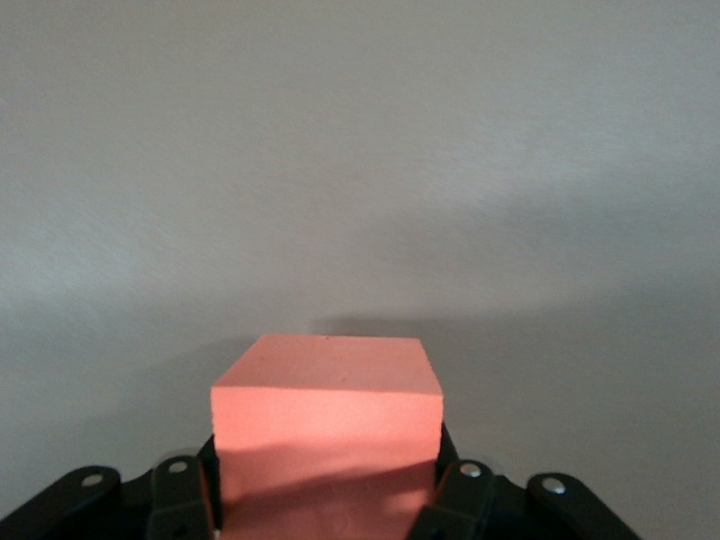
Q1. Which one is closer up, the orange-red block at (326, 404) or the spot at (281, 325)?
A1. orange-red block at (326, 404)

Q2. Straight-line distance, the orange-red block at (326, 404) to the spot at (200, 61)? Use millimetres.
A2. 175

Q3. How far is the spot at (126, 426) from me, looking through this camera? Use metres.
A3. 0.213

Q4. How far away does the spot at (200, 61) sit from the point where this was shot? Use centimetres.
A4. 20.3

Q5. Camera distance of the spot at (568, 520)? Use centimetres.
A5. 9.3

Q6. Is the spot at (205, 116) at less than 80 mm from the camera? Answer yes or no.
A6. no

